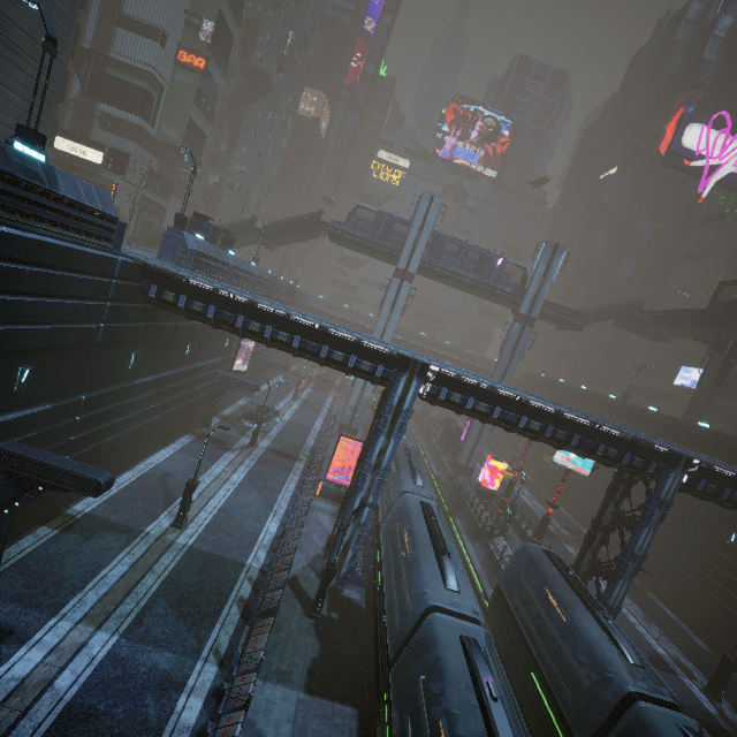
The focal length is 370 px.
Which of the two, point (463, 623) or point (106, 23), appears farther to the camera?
point (106, 23)

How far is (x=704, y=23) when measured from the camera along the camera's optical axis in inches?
2911

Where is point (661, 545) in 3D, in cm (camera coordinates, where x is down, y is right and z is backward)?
(1460, 2421, -3044)

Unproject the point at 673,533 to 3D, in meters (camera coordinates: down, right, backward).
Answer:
(13.48, 24.85, -30.06)

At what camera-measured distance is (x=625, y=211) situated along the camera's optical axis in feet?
258

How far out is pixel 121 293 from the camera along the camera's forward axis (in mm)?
15453

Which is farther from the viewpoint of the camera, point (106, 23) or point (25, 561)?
point (106, 23)

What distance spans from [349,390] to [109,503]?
48599 mm

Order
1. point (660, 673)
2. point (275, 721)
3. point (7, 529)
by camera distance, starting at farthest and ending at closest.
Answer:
point (660, 673) → point (7, 529) → point (275, 721)

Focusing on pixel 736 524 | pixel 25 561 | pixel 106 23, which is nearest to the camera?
pixel 25 561

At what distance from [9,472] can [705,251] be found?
7903cm

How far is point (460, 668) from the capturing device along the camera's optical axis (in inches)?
476

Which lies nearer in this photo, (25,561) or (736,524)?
(25,561)

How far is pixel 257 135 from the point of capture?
5828 cm

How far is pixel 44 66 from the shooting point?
20141mm

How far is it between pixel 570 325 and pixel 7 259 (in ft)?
151

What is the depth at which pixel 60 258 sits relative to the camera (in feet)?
39.3

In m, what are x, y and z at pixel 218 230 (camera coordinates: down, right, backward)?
(-10.43, -11.39, -27.94)

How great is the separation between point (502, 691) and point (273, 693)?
1125 cm

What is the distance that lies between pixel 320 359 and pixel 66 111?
45.8 meters

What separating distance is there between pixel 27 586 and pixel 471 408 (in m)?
18.5

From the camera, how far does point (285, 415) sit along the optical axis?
134 ft

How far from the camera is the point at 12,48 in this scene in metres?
18.4
